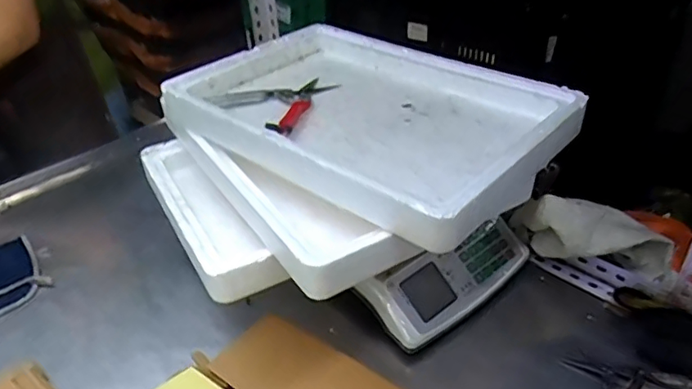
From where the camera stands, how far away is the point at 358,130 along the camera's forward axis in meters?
0.672

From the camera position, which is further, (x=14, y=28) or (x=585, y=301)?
(x=14, y=28)

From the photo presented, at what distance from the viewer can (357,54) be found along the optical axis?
88.0cm

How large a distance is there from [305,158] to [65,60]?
871 millimetres

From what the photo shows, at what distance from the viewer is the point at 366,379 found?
593 millimetres

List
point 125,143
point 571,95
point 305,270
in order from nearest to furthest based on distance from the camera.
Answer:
point 305,270 → point 571,95 → point 125,143

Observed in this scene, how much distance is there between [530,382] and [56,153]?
106.2 centimetres

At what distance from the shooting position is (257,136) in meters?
0.609

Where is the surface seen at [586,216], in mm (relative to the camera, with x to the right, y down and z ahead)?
(293, 26, 674)

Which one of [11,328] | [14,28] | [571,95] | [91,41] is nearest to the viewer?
[571,95]

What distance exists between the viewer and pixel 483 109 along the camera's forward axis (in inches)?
27.71

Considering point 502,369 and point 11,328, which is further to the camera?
point 11,328

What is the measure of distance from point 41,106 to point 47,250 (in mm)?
480

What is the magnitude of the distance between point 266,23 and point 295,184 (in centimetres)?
53.6

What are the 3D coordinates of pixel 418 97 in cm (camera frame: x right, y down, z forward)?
(9.9, -13.3, 75.9)

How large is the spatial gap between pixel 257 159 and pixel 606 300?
0.467 metres

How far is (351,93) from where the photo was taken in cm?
77.1

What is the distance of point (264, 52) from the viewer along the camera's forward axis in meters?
0.828

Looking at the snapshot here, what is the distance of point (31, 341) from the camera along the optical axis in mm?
694

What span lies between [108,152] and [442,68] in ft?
2.235

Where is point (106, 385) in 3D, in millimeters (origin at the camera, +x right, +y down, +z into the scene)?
(-272, 217, 627)

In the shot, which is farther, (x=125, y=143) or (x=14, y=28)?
(x=125, y=143)

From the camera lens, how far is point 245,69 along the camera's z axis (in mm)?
824
